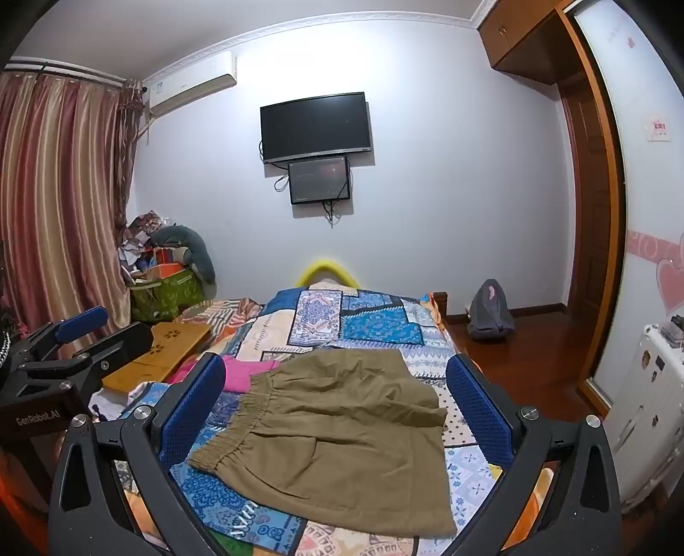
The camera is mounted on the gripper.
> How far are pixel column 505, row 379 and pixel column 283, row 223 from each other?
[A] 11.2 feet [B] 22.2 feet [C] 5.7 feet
[C]
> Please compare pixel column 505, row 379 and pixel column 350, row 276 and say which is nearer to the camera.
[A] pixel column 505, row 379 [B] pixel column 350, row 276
[A]
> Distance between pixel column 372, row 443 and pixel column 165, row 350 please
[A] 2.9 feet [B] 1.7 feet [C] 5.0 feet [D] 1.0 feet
[A]
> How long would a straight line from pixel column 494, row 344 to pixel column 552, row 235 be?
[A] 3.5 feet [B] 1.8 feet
[A]
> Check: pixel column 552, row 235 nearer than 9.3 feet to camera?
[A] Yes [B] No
[A]
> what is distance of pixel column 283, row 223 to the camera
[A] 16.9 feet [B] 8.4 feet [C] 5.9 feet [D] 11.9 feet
[C]
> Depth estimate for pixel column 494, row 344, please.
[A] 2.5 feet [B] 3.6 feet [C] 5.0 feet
[C]
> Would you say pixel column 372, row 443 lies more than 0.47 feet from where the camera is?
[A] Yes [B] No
[A]
